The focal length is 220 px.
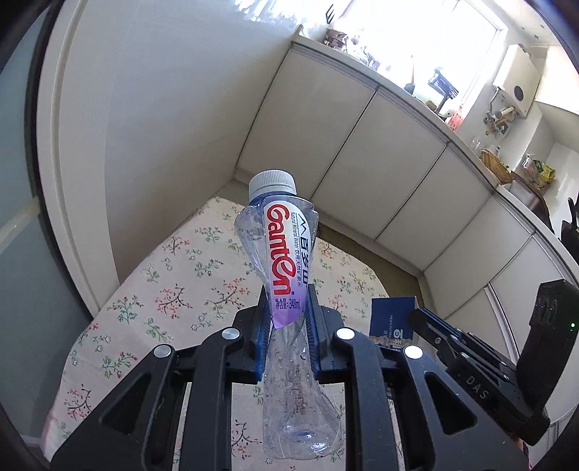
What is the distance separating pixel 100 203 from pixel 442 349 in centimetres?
33.7

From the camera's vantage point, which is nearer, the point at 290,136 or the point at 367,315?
the point at 367,315

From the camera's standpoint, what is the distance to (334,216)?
1.08 meters

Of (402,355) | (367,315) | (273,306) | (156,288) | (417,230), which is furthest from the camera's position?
(417,230)

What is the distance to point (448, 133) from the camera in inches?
27.70

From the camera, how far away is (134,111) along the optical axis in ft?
0.85

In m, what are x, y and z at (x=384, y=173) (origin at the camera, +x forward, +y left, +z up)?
(0.897, -0.421, 0.279)

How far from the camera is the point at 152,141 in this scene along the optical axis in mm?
356

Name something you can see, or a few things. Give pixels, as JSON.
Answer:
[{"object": "cluttered counter", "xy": [488, 159]}, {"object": "crumpled clear plastic bottle", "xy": [286, 260]}]

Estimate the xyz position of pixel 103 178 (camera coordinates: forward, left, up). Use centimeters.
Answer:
(16.3, 19.0, 6.0)

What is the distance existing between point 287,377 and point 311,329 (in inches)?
1.05

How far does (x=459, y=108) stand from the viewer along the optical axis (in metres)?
1.01

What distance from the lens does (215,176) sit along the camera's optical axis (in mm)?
840

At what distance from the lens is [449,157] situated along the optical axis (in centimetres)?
77.3

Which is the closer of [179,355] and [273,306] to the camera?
[179,355]

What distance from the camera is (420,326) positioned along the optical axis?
15.0 cm

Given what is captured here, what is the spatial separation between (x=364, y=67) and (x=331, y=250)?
732mm

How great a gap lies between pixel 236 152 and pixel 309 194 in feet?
1.28
